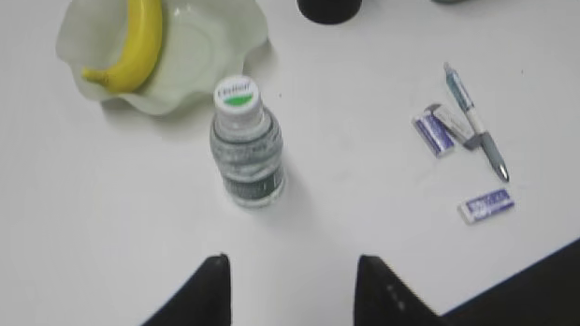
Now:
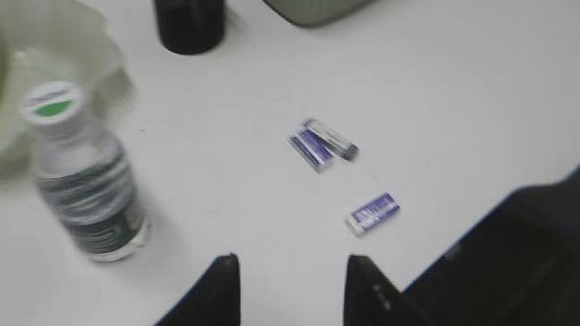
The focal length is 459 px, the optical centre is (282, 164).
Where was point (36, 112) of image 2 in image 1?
[225, 102]
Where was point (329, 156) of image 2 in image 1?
[451, 144]
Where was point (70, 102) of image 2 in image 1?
[251, 97]
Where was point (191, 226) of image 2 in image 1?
[315, 190]
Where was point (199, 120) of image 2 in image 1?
[330, 91]
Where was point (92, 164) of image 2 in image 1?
[259, 142]
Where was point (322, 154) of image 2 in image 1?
[444, 141]
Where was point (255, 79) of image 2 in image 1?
[386, 54]
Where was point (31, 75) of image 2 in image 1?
[188, 33]
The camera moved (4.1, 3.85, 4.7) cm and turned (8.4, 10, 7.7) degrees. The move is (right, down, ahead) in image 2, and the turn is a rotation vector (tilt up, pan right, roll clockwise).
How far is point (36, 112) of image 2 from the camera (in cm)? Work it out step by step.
Same point in image 1: (225, 102)
Lens distortion: small
Without the rotation = (225, 102) rotated by (-8.4, -10, -7.7) degrees = (138, 182)
Disparity in x = 138 - 36 = 102 px
Pixels from centre = 138 - 282 = -144 px
Depth = (focal length * move right - pixels from centre * move ahead) / disparity = (459 * 4.1 - (-144) * 4.7) / 102 = (1881.9 - (-676.8)) / 102 = 2558.7 / 102 = 25.1 cm
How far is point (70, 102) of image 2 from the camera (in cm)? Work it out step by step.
Same point in image 1: (251, 97)
Lens distortion: small
Without the rotation = (251, 97) rotated by (-8.4, -10, -7.7) degrees = (165, 174)
Disparity in x = 165 - 70 = 95 px
Pixels from centre = 165 - 282 = -117 px
Depth = (focal length * move right - pixels from centre * move ahead) / disparity = (459 * 4.1 - (-117) * 4.7) / 95 = (1881.9 - (-549.9)) / 95 = 2431.8 / 95 = 25.6 cm
